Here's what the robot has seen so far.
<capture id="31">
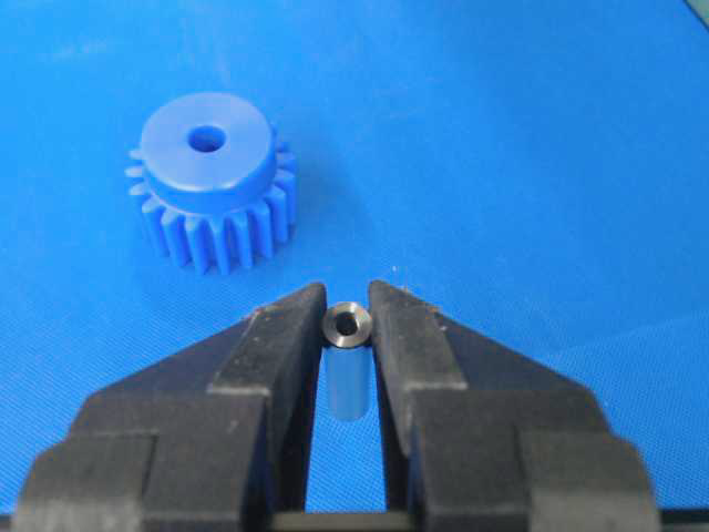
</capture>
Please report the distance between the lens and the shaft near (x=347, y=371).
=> 144 millimetres
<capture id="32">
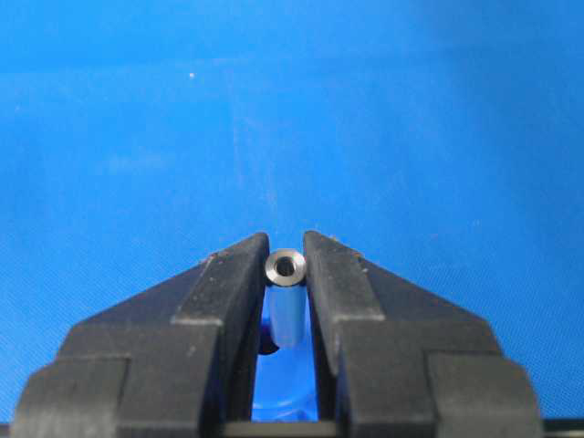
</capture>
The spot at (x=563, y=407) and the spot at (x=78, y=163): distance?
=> 245 millimetres
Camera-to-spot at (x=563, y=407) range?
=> 240 millimetres
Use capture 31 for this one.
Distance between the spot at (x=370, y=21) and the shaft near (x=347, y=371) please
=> 279 millimetres
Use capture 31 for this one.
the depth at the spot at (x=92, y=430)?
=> 84 millimetres
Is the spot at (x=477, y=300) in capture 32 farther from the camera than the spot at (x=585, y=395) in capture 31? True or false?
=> true
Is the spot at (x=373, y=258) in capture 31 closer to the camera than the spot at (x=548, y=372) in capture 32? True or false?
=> false
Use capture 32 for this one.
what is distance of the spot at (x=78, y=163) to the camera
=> 293 millimetres
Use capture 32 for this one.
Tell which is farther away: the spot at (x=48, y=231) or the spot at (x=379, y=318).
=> the spot at (x=48, y=231)
